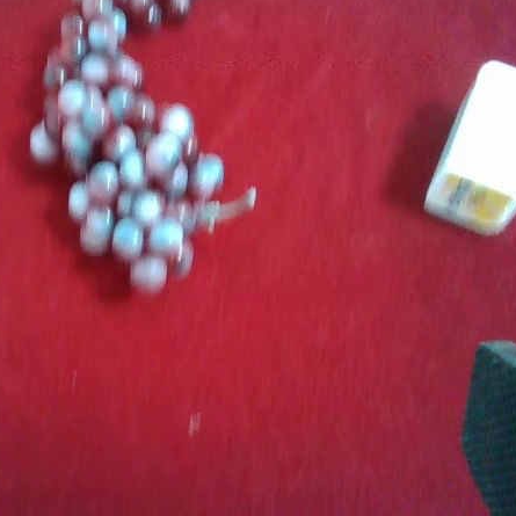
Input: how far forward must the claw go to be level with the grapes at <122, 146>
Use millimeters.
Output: 267
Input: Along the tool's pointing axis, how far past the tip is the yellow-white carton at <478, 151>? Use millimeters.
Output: 273
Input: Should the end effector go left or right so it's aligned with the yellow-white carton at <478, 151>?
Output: right
